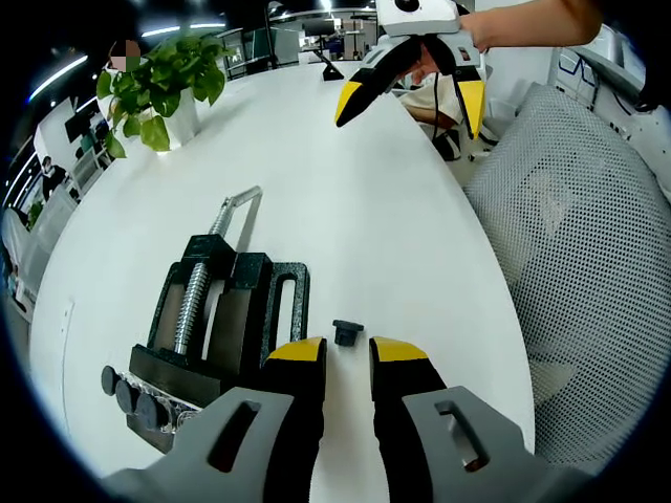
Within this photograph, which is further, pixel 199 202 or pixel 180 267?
pixel 199 202

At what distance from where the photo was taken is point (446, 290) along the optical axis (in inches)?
5.97

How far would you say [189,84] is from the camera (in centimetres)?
27.4

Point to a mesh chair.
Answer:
(566, 263)

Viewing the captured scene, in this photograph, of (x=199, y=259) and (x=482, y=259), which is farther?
(x=482, y=259)

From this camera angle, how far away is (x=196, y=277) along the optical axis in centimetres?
12.0

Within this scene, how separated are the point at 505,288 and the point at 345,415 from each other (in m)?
0.154

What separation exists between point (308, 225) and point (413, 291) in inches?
4.15

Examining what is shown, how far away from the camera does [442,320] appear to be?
0.138 metres

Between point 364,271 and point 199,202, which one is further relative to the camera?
point 199,202

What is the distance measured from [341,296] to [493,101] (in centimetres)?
209.9

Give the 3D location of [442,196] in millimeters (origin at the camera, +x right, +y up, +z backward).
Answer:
(103, 51, -215)

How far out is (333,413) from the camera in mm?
105

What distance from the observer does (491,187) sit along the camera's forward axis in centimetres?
18.9

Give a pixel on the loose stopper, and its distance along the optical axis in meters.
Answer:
(346, 331), 0.127 meters

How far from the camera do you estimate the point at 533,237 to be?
14.8 cm

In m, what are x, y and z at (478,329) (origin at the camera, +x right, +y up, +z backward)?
(0.096, -0.061, -0.130)

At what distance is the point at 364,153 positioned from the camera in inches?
10.62

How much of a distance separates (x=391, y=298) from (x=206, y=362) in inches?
5.05
